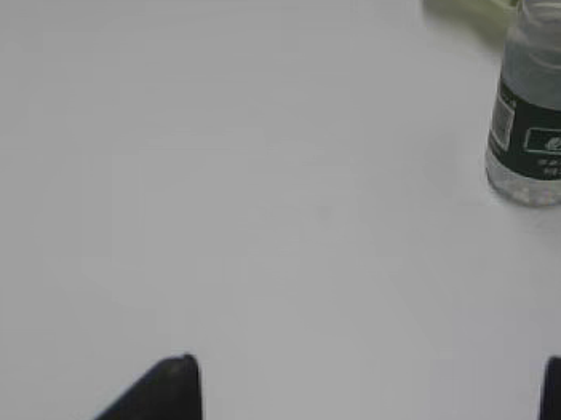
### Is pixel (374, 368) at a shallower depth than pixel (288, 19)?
yes

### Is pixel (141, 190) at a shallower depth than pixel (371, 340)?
no

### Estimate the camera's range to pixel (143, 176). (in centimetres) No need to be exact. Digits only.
48

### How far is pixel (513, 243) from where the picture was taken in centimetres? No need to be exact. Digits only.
42

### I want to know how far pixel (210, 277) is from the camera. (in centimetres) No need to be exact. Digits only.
42

